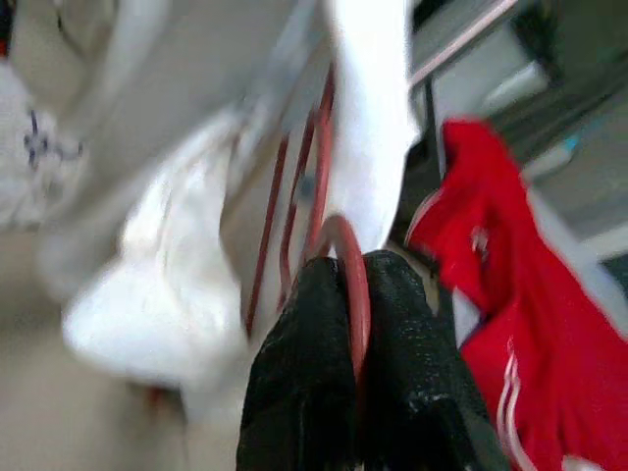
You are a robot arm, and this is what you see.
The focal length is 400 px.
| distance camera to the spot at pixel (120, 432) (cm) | 82 |
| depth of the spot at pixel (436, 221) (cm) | 39 |
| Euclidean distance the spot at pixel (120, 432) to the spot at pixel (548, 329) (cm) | 84 |
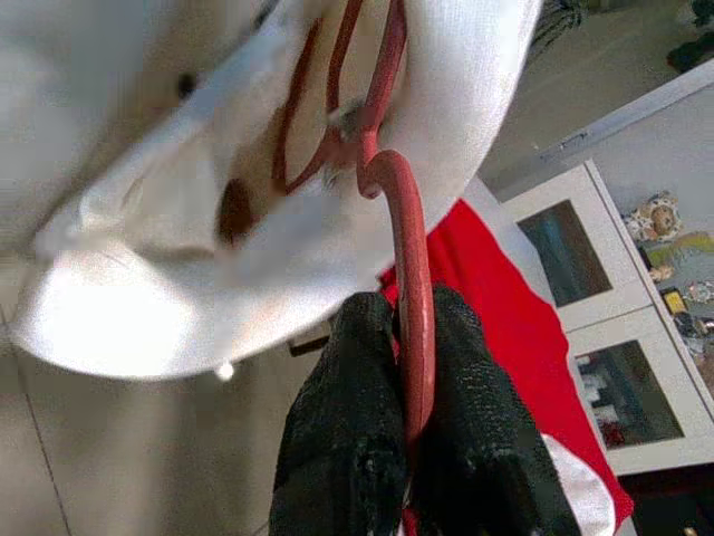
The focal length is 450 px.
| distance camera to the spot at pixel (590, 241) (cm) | 108 |
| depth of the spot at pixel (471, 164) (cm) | 12 |
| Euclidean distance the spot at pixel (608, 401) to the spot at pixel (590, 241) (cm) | 39 |
